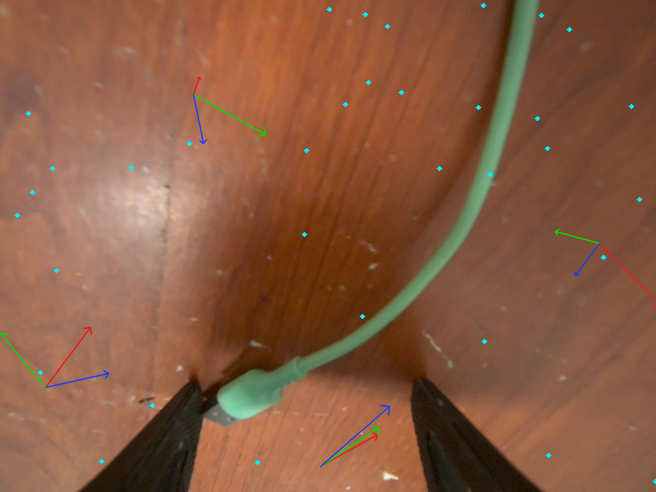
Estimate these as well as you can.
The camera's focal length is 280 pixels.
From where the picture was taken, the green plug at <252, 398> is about nine centimetres away.
